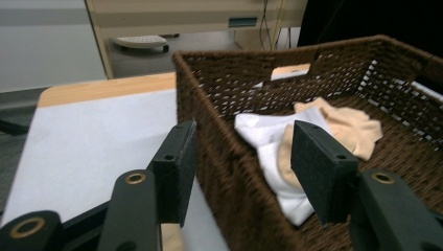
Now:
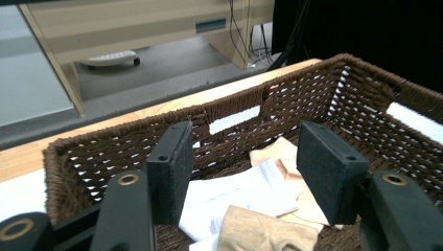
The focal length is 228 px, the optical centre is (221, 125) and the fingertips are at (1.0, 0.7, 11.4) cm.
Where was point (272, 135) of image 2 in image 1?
[313, 94]
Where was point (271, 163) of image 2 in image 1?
[315, 109]
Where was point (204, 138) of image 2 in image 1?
[266, 80]
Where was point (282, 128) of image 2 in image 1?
[322, 90]
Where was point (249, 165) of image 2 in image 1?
[293, 113]
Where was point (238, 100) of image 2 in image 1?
[298, 54]
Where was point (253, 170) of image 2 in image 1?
[298, 114]
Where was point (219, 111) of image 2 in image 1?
[283, 59]
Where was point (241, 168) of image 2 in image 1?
[287, 114]
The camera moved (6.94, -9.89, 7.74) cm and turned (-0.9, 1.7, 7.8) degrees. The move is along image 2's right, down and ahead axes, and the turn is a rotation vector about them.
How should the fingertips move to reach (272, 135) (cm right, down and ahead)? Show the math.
Match in image 1: (313, 94)
Lens distortion: small
With the camera's turn undone = (313, 94) rotated by (0.9, -1.7, -7.8) degrees = (300, 79)
Disparity in y = 79 - 135 = -56 px
Pixels from centre = 79 - 125 = -46 px
Depth = (focal length * move down - pixels from centre * move ahead) / disparity = (228 * (-9.89) - (-46) * 7.74) / (-56) = (-2254.92 - (-356.04)) / (-56) = -1898.88 / (-56) = 33.9 cm
Right of the camera = (x - centre x) * depth / focal length = (272 - 221) * 33.9 / 228 = 7.6 cm
Down from the camera = (y - centre y) * depth / focal length = (135 - 125) * 33.9 / 228 = 1.5 cm
From the fingertips = (right, down, depth) - fingertips = (7.6, 1.5, 33.9) - (1.0, 0.7, 11.4) = (6.6, 0.8, 22.5) cm
Would the fingertips close on that exact spot? no
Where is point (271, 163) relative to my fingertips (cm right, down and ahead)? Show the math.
Match in image 1: (315, 109)
Lens distortion: small
With the camera's turn undone = (315, 109) rotated by (0.9, -1.7, -7.8) degrees = (304, 94)
Disparity in y = 94 - 163 = -69 px
Pixels from centre = 94 - 125 = -31 px
Depth = (focal length * move down - pixels from centre * move ahead) / disparity = (228 * (-9.89) - (-31) * 7.74) / (-69) = (-2254.92 - (-239.94)) / (-69) = -2014.98 / (-69) = 29.2 cm
Right of the camera = (x - centre x) * depth / focal length = (271 - 221) * 29.2 / 228 = 6.4 cm
Down from the camera = (y - centre y) * depth / focal length = (163 - 125) * 29.2 / 228 = 4.9 cm
From the fingertips = (right, down, depth) - fingertips = (6.4, 4.9, 29.2) - (1.0, 0.7, 11.4) = (5.4, 4.2, 17.8) cm
Would the fingertips close on that exact spot? no
